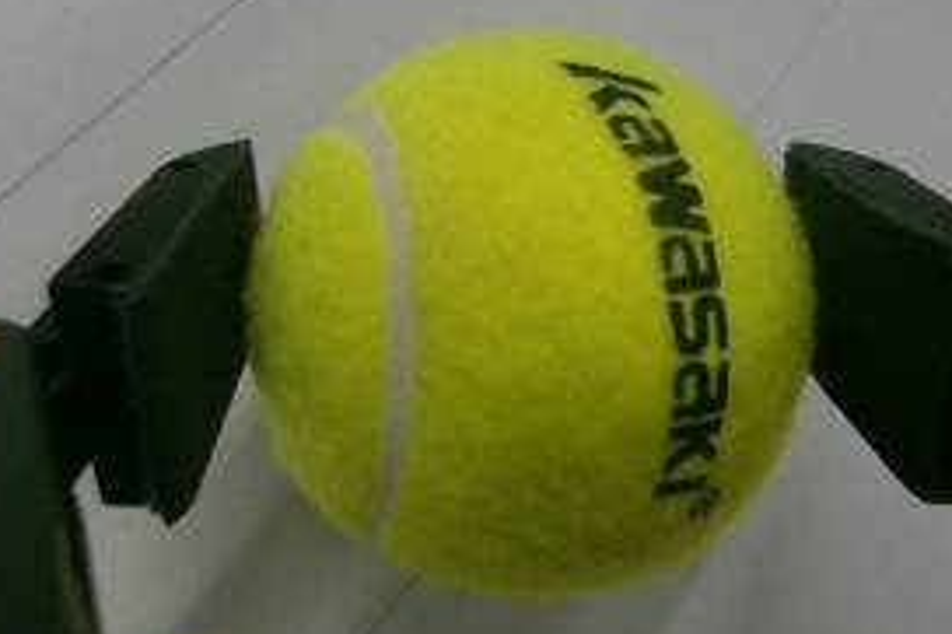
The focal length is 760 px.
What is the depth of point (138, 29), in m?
0.141
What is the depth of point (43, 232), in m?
0.125
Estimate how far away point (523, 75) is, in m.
0.085
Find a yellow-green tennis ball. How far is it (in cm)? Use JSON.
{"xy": [533, 302], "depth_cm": 7.4}
